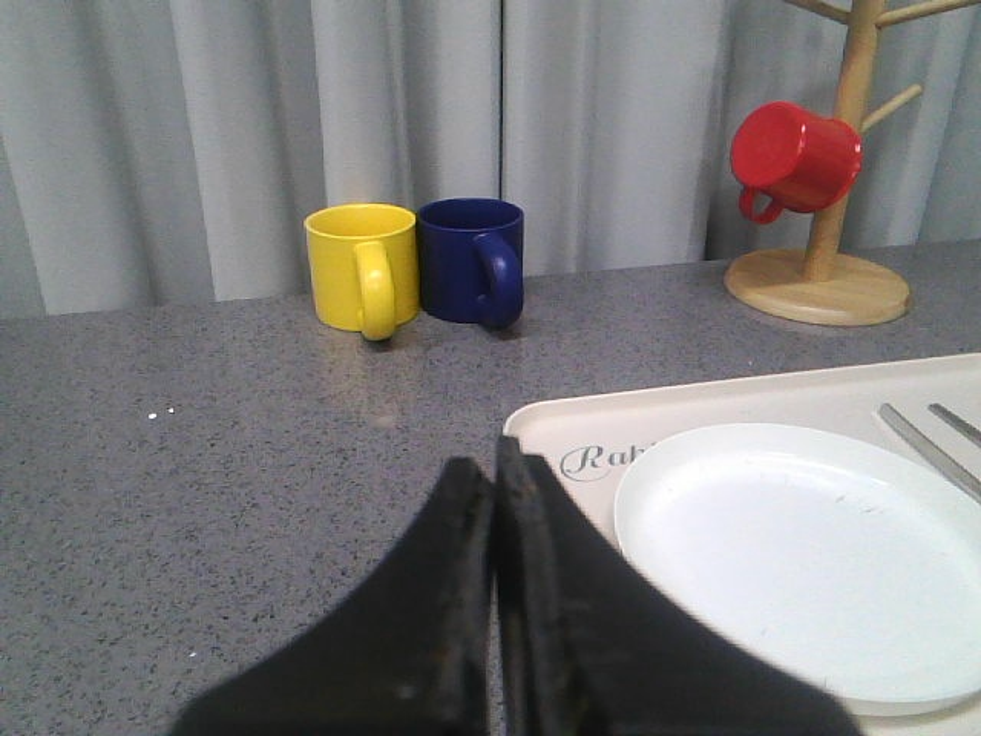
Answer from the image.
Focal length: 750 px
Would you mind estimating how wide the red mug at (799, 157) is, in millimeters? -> 93mm
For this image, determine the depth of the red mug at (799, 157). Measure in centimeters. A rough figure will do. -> 53cm
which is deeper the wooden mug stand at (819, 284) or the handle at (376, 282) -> the wooden mug stand
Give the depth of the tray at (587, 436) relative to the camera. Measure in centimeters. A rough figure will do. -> 47cm
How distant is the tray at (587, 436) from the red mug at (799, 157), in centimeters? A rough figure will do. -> 25cm
